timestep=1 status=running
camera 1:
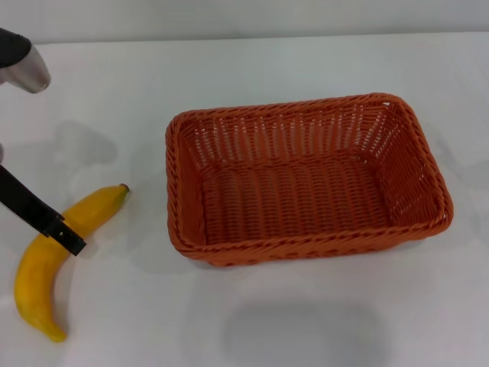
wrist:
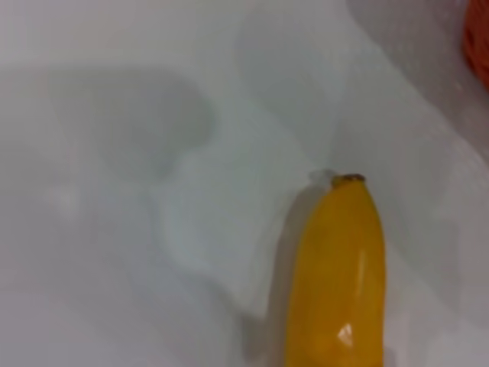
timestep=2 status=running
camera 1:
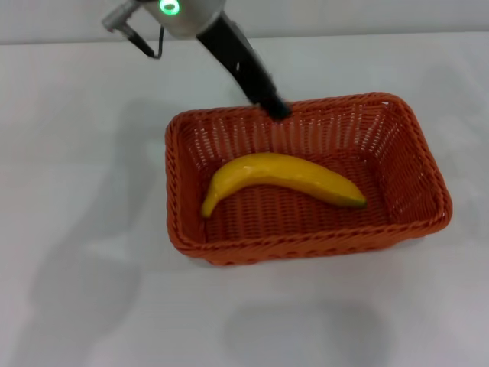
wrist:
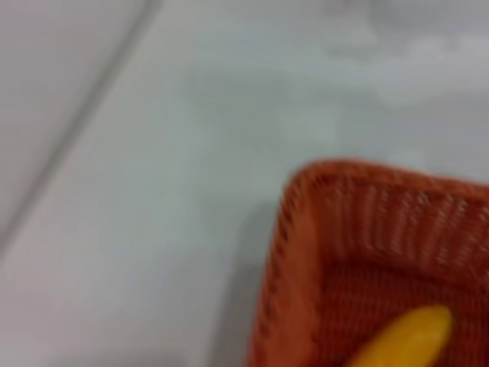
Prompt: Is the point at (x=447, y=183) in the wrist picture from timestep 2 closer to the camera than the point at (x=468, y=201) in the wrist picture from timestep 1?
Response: No

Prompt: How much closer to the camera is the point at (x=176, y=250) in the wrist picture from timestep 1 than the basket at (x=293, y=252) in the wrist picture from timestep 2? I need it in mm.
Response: 90 mm

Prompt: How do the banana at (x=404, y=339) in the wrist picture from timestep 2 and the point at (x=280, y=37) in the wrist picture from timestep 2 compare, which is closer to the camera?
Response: The banana at (x=404, y=339) in the wrist picture from timestep 2

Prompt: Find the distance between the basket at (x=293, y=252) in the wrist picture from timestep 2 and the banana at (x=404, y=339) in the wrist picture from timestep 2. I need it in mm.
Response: 107 mm

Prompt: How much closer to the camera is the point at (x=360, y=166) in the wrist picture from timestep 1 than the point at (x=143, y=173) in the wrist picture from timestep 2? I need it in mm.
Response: 213 mm

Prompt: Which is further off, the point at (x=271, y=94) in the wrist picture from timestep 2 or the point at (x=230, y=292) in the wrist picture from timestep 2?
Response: The point at (x=271, y=94) in the wrist picture from timestep 2

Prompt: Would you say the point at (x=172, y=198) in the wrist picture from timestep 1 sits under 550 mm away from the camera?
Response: Yes

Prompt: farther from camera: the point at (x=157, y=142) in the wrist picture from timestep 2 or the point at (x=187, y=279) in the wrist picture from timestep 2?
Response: The point at (x=157, y=142) in the wrist picture from timestep 2

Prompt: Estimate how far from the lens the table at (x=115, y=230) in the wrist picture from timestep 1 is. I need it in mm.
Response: 218 mm

